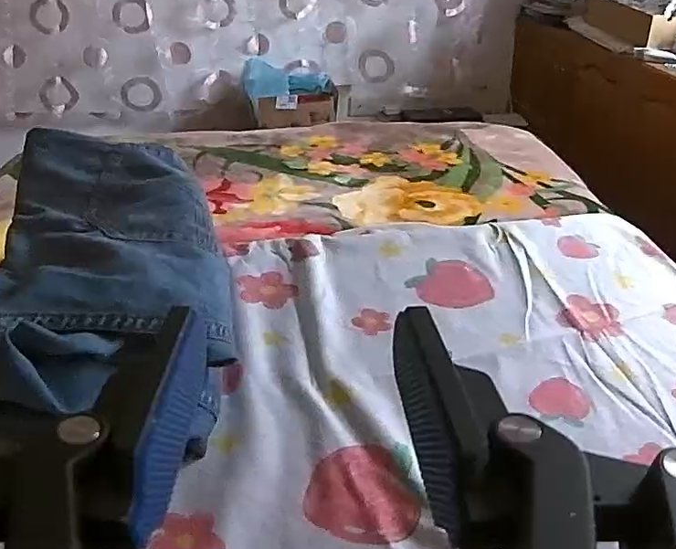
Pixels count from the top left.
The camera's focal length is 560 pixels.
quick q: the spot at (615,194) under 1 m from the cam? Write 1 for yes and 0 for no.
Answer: 0
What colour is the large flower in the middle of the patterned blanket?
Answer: The large flower is yellow.
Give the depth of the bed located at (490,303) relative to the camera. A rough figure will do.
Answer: 0.49 m
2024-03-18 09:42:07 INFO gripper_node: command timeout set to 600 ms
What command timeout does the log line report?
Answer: The command timeout is 600 ms.
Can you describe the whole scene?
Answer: A pair of dark gripper jaws reaches over a bed covered with a white sheet printed with pink fruit and flowers, with a floral blanket behind it. Folded blue denim lies on the left. At the back are a small cardboard box with light blue material on top and a wall covering patterned with circles, and brown wooden furniture stands on the right.
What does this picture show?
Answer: It shows a gripper's two jaws over a bed with folded denim lying on a fruit-and-flower print sheet.
